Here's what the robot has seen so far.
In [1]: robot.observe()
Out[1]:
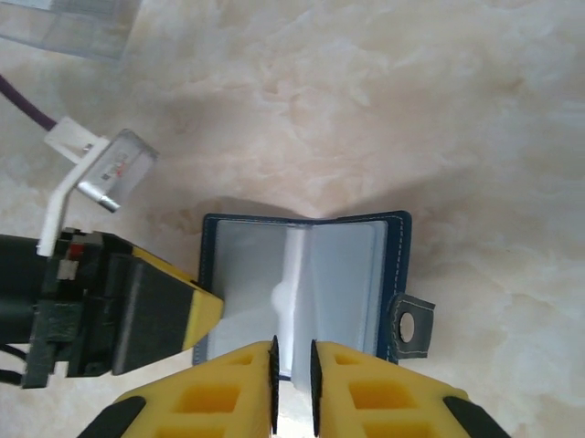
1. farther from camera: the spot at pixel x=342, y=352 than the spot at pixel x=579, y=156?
No.
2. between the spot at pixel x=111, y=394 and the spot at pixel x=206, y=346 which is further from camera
spot at pixel x=111, y=394
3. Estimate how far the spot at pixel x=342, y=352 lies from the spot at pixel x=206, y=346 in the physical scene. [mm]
188
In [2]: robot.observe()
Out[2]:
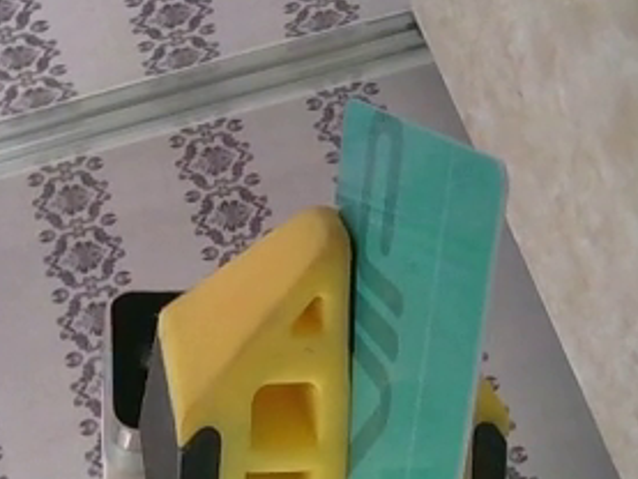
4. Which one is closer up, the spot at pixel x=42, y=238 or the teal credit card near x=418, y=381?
teal credit card near x=418, y=381
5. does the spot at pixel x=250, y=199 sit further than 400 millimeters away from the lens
Yes.
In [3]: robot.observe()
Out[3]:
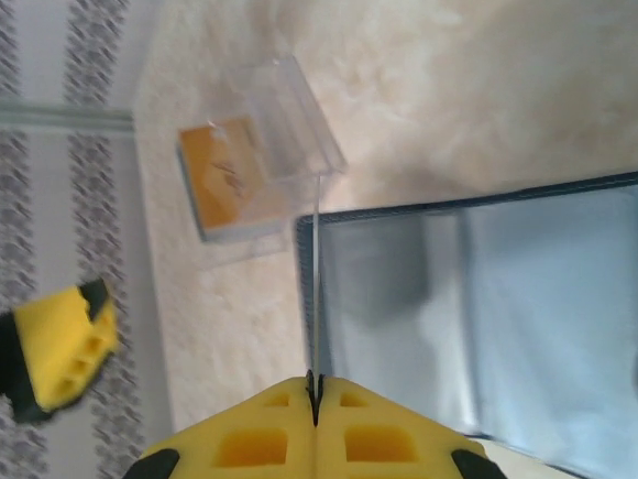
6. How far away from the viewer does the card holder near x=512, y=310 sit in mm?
165
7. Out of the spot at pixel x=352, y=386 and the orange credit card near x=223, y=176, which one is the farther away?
orange credit card near x=223, y=176
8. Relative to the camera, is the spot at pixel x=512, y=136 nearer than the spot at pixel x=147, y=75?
Yes.
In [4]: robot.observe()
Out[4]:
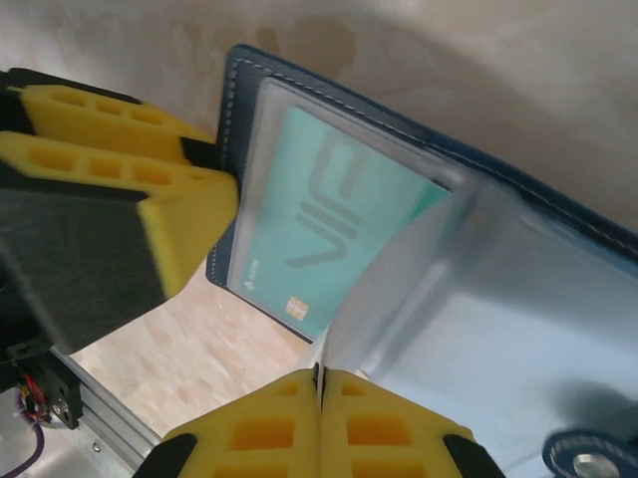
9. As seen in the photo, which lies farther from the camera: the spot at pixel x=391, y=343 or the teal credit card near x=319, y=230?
spot at pixel x=391, y=343
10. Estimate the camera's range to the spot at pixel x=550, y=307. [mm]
114
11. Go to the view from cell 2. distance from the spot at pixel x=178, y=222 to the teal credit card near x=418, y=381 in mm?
706
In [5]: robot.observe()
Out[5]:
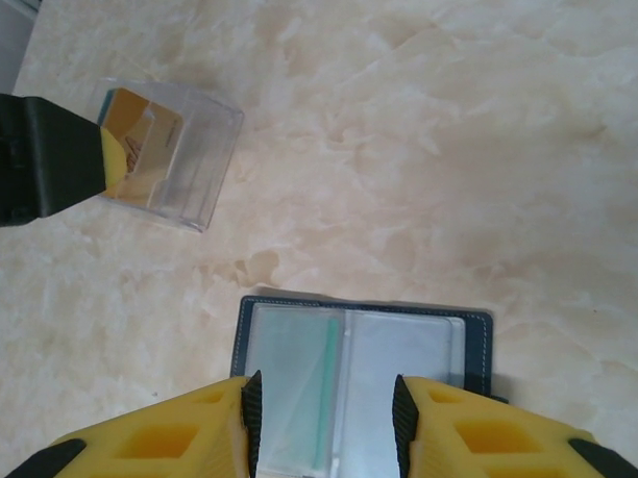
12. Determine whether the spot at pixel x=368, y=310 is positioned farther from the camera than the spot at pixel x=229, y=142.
No.
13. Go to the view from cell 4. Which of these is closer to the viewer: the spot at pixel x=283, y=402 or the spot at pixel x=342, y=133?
spot at pixel x=283, y=402
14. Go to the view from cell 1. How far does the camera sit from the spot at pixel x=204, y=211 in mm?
276
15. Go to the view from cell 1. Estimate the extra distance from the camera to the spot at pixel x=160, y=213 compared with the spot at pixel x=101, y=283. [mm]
110
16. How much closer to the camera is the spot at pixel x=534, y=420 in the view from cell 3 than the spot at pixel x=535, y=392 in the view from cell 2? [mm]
573
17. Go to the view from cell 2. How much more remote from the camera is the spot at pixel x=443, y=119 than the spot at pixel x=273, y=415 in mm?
695
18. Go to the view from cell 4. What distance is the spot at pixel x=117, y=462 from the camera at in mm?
349
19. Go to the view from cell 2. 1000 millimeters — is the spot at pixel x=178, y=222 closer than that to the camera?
Yes.
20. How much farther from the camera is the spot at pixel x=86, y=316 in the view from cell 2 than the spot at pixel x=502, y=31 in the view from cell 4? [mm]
662
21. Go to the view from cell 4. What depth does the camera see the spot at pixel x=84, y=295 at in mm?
104
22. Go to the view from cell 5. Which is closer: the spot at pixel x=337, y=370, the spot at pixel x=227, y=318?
spot at pixel x=337, y=370
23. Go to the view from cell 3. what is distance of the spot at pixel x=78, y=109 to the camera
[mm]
775
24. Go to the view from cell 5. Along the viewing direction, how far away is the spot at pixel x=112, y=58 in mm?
485
